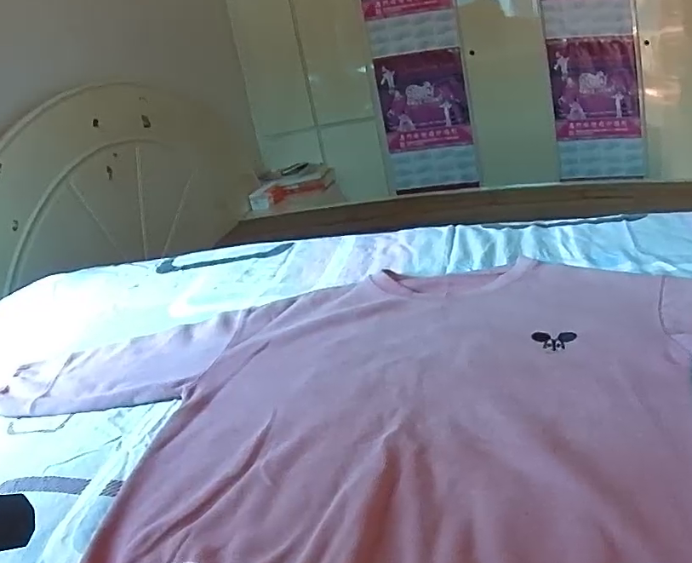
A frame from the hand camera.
Input: Taking depth into account, what's the distance between the spot at pixel [492, 399] and the spot at pixel [208, 516]?
A. 26 cm B. 13 cm
Output: A
Input: Can you estimate how far the spot at pixel [27, 250] is from the spot at pixel [683, 404]?
A. 83 cm B. 156 cm
Output: B
Input: I need the actual distance from the spot at pixel [606, 433] to the spot at pixel [267, 172], not the on-screen one.
A. 278 cm B. 1504 cm C. 488 cm D. 857 cm
Output: A
Input: The spot at pixel [683, 404] or the spot at pixel [492, 399]: which one is farther away from the camera?
A. the spot at pixel [492, 399] B. the spot at pixel [683, 404]
Output: A
Input: Would you say the spot at pixel [287, 157] sits under 200 cm away from the camera?
A. No B. Yes
Output: A
Input: distance camera the spot at pixel [27, 250]
A. 153 cm B. 79 cm
Output: A
Input: Which is closer to the camera if you compare the spot at pixel [208, 516] and the spot at pixel [267, 172]?
A. the spot at pixel [208, 516] B. the spot at pixel [267, 172]
Output: A
Input: is the camera less than 31 cm away from the spot at pixel [606, 433]
A. No B. Yes
Output: A
